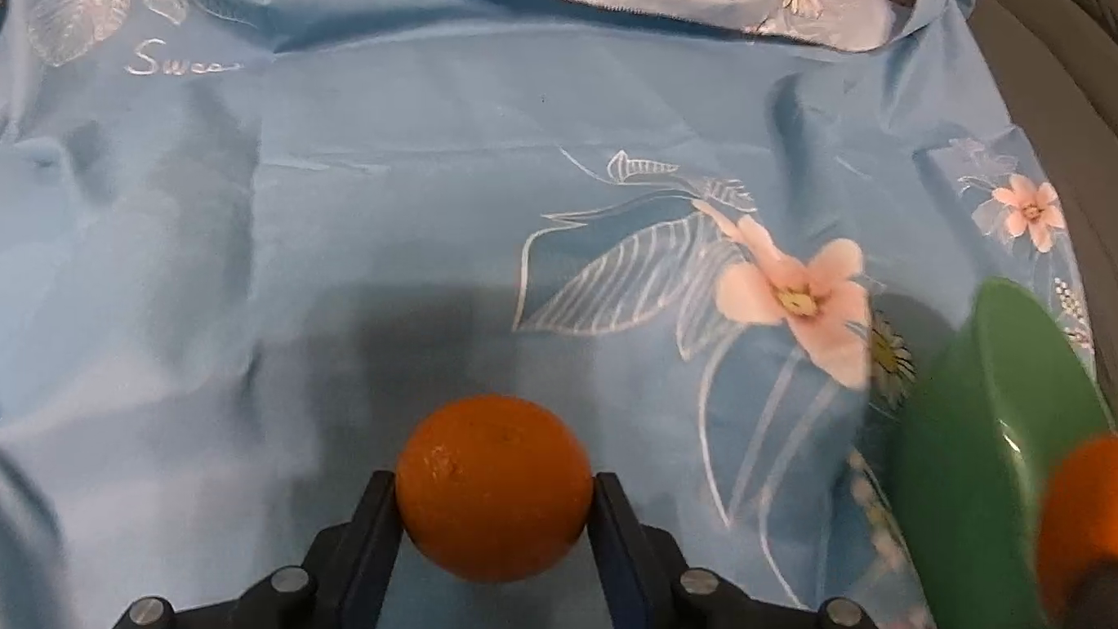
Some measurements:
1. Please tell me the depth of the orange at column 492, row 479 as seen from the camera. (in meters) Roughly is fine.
0.10
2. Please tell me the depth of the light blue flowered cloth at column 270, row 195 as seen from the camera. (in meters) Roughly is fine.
0.19
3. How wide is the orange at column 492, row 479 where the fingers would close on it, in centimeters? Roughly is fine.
4
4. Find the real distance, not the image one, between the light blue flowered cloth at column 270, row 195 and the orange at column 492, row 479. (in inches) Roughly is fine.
6
